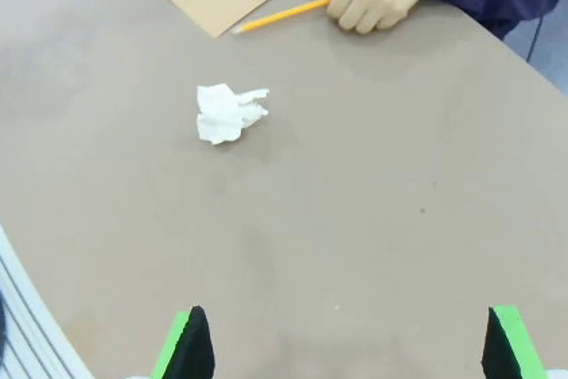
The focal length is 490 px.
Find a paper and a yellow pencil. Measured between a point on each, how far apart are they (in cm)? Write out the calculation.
Paper: pixel (228, 111), depth ≈ 50.6 cm
Yellow pencil: pixel (257, 23), depth ≈ 55.7 cm
Gap across the image ≈ 11.6 cm
Depth gap = 55.7 - 50.6 = 5.1 cm
Straight-line distance = √(gap across the image² + depth gap²) = √(11.6² + 5.1²) = 12.7 cm
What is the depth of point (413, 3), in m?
0.55
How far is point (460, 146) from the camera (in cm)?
52.1
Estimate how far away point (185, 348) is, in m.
0.11
